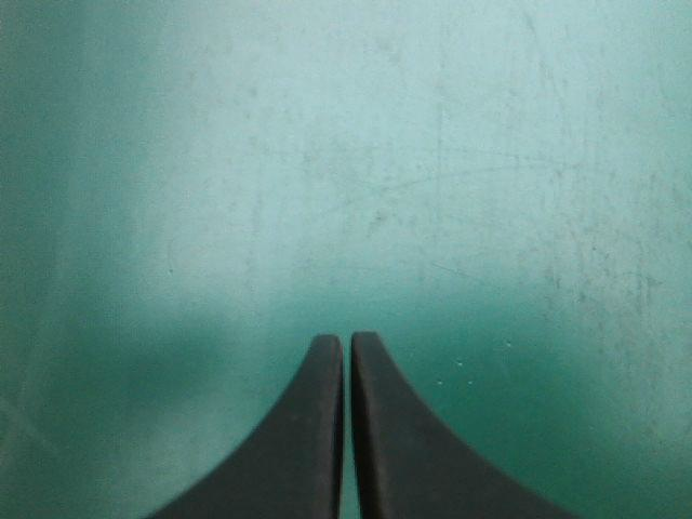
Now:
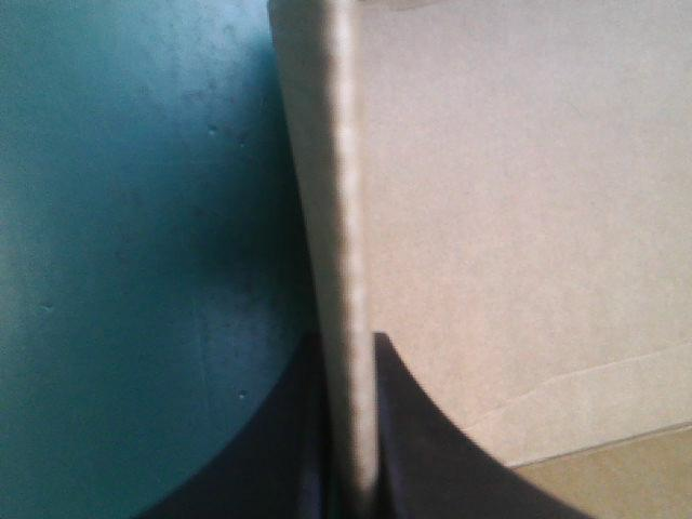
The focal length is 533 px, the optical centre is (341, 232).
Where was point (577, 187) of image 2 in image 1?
out of view
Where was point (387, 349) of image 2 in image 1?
on the gripper
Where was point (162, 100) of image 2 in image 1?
[555, 231]
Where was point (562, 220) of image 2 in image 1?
out of view
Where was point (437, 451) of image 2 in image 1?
on the gripper
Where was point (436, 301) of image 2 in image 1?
out of view
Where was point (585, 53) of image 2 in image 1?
out of view
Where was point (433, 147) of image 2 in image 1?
out of view
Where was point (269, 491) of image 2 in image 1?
on the gripper
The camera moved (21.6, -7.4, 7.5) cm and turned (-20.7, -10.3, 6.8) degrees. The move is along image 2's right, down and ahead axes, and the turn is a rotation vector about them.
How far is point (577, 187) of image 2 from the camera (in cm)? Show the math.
In image 1: out of view, so can't triangulate
Depth ≈ 19.1 cm
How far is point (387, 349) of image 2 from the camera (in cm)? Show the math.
In image 1: it moves with the camera, so can't triangulate
Depth ≈ 10.6 cm
